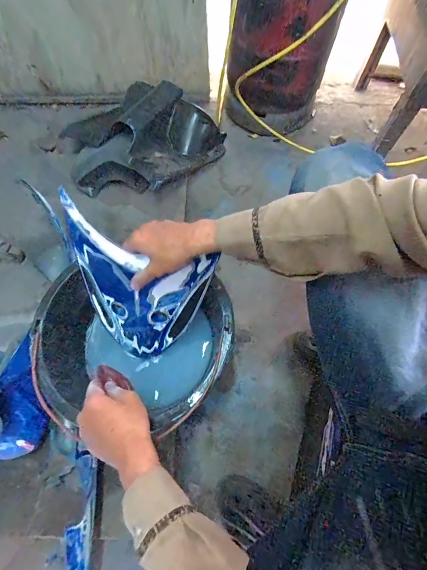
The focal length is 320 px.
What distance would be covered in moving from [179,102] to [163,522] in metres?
0.986

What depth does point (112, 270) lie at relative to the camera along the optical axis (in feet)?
1.724

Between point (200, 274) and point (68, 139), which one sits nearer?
point (200, 274)

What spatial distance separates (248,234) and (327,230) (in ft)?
0.306

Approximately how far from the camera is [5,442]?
63.4 cm

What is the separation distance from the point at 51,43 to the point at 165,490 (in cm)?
130.6

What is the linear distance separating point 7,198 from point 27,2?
57.6cm

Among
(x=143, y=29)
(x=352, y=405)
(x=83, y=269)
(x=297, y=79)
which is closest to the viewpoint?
(x=352, y=405)

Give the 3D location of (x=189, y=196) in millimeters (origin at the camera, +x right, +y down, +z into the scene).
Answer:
(-71, -265, 960)

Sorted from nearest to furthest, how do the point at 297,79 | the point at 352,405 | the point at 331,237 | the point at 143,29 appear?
the point at 331,237 → the point at 352,405 → the point at 297,79 → the point at 143,29

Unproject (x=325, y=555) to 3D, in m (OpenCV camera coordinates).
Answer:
(0.117, 0.285, 0.336)

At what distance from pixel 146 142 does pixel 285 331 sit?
0.644 metres

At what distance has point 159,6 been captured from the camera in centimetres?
94.2

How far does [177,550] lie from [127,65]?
1.313 meters

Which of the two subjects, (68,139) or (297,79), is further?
(68,139)

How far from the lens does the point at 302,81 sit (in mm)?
914

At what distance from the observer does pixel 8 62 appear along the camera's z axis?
1.045 m

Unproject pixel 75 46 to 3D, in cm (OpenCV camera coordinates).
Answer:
(-46.3, -79.8, 106.9)

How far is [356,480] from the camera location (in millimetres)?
382

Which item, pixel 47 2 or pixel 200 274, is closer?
pixel 200 274

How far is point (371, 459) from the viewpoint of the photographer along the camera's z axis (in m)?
0.388

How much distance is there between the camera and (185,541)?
0.294m

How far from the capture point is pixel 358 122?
3.483 ft
